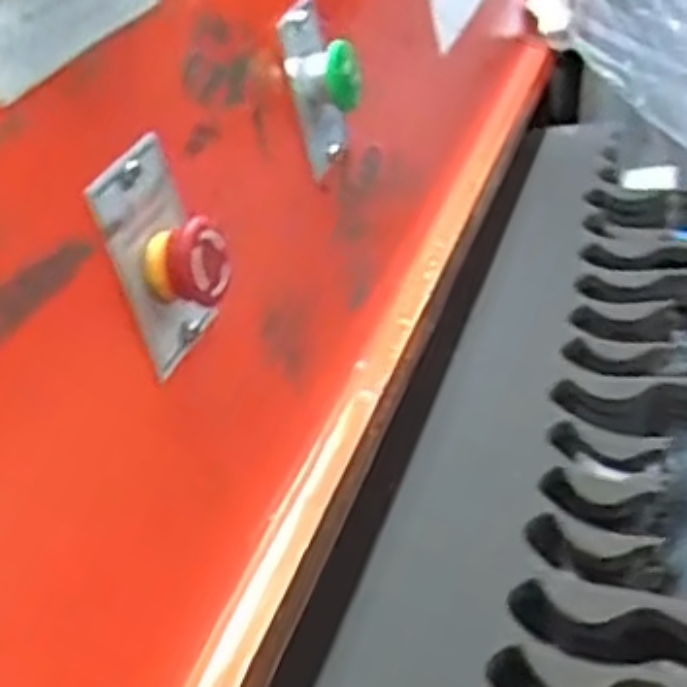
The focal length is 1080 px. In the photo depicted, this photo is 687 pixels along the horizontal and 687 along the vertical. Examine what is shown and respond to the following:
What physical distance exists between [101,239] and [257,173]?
0.15 m

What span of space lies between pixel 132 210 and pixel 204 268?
37 mm

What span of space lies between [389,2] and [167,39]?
34.1 centimetres

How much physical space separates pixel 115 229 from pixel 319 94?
218 millimetres

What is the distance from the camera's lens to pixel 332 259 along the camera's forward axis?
2.196 ft

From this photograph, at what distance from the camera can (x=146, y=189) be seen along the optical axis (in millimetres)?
477

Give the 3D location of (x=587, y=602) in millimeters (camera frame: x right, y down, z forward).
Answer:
(137, 145, 585)

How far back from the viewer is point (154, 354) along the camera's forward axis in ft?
1.58

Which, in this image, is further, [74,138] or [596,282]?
[596,282]

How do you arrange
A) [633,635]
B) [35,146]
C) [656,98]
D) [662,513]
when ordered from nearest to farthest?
1. [35,146]
2. [633,635]
3. [662,513]
4. [656,98]

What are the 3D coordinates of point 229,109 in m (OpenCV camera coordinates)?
(-0.054, -0.112, 0.549)

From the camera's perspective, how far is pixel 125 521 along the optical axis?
0.53 metres

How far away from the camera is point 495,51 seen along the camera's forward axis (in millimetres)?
1134

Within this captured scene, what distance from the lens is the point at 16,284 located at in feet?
1.32

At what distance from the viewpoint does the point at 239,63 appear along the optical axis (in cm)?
55.3

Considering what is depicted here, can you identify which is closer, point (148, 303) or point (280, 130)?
point (148, 303)

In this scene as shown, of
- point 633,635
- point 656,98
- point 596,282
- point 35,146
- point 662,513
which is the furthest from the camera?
point 656,98

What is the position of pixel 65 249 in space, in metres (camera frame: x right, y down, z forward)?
(-0.104, -0.034, 0.427)

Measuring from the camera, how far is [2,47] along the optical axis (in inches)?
15.56

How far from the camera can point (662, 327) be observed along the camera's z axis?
85.2 cm

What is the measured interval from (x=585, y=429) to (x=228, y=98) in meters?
0.34

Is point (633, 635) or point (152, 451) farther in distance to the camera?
point (633, 635)

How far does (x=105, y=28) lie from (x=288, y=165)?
0.18m
